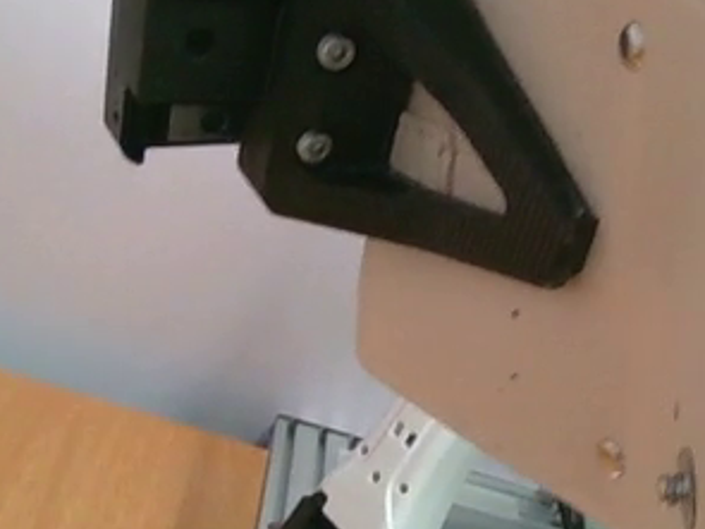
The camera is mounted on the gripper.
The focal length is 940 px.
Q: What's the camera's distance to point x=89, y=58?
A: About 74.9 centimeters.
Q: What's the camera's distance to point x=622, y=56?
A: About 13.6 centimeters.
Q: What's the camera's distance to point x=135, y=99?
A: About 19.8 centimeters.
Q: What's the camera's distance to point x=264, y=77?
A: About 20.2 centimeters.
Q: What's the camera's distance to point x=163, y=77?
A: About 19.6 centimeters.
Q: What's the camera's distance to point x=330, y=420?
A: About 88.8 centimeters.
